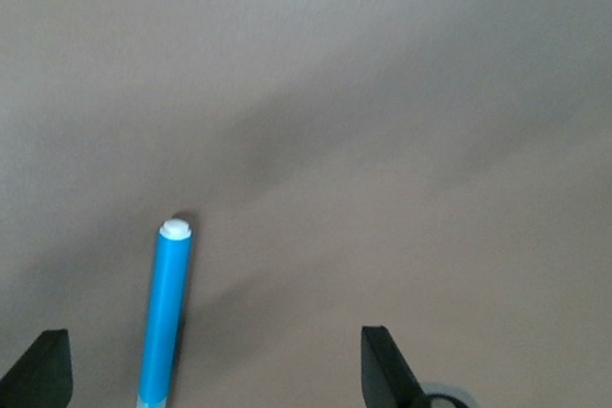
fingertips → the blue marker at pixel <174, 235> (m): 0.077
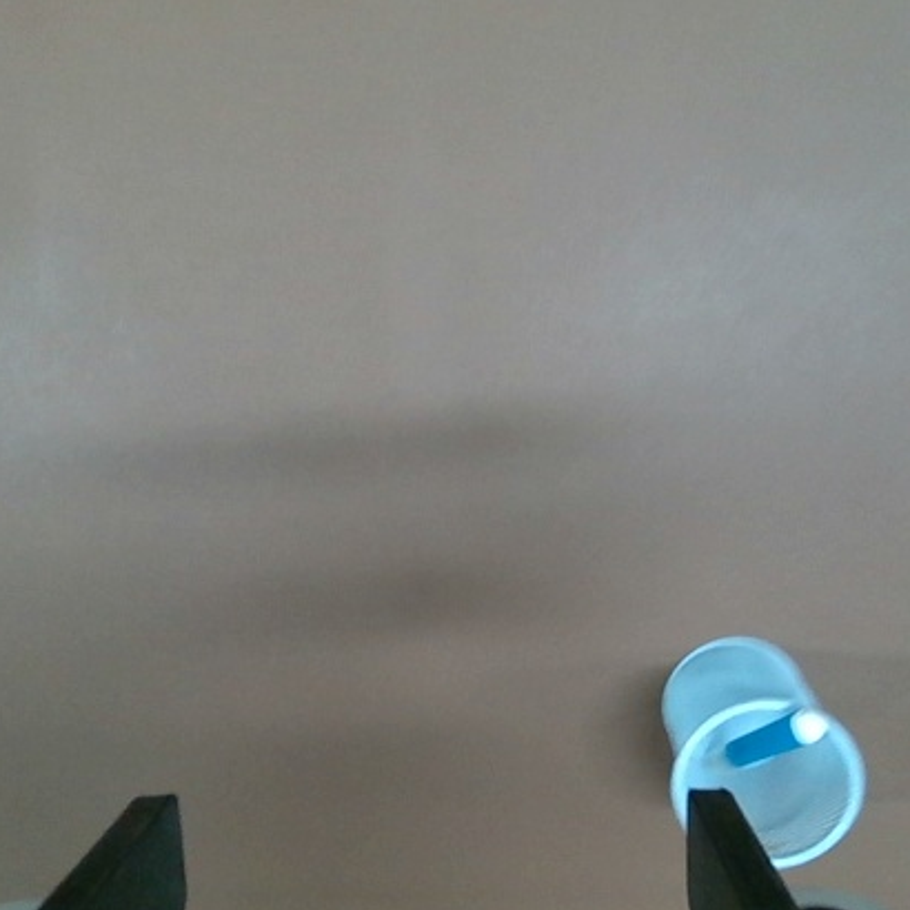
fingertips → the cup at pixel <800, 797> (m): 0.358
